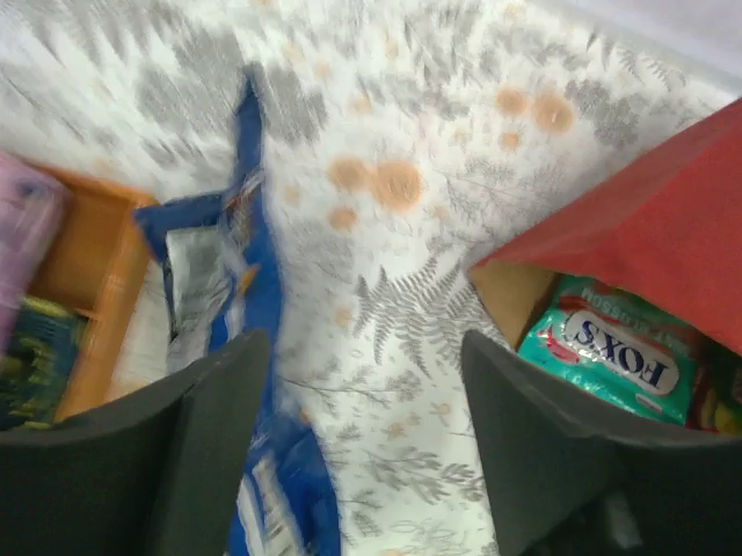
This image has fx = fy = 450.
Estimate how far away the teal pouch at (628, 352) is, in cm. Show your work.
Actual size ≈ 12.6 cm
Endpoints: (546, 311), (693, 384)
Size in pixels = √((693 − 546)² + (384 − 311)²) = 164 px
Depth = focal length × actual size ÷ size in pixels = 450 × 12.6 ÷ 164 = 34.6 cm
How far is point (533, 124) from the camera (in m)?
0.418
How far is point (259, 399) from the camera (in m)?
0.146
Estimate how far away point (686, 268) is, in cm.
25.7
